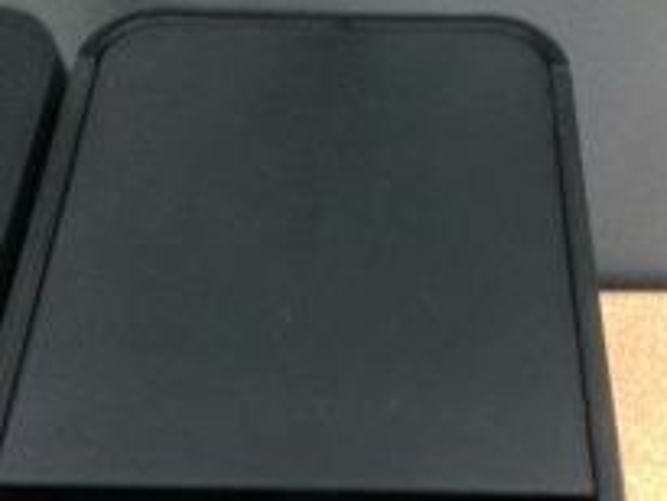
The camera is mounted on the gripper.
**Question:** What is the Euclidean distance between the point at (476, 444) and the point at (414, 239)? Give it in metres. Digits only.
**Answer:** 0.047

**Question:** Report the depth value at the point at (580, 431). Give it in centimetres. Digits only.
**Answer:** 18.5

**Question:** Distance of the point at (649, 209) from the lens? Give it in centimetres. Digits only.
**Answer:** 52.6

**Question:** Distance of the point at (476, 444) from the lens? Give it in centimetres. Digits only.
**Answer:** 18.5

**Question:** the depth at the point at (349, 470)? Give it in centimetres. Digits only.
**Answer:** 18.3

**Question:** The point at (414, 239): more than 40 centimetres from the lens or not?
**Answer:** nope

